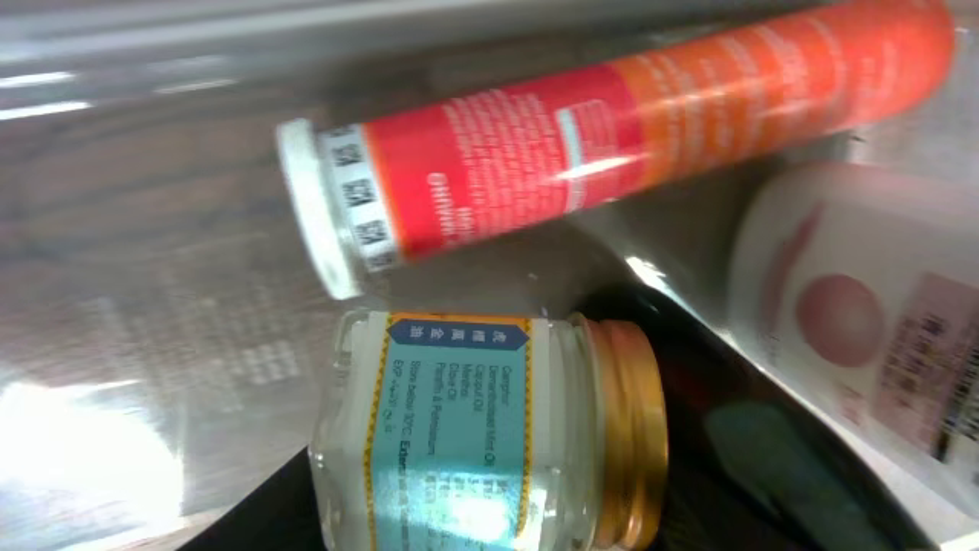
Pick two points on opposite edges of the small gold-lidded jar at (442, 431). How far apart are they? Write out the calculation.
Actual size: about 4.9 cm
Edges: (317, 431), (666, 431)
Size in pixels = 666 - 317 = 349 px
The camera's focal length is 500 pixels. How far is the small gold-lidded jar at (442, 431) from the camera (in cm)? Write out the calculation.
Distance = focal length * actual size / size in pixels = 500 * 4.9 / 349 = 7.0 cm
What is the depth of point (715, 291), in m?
0.154
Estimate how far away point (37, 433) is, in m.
0.123
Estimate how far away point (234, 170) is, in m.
0.111
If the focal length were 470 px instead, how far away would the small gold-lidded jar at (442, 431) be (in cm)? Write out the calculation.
Distance = focal length * actual size / size in pixels = 470 * 4.9 / 349 = 6.6 cm
